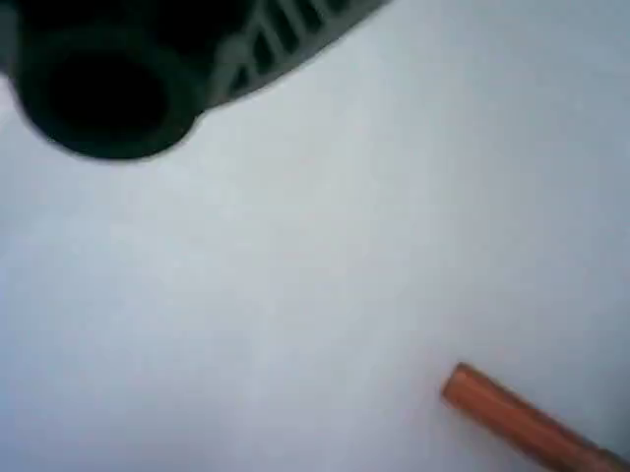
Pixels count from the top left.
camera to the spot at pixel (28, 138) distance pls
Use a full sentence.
The range from the camera to the spot at pixel (28, 138) is 197 mm.

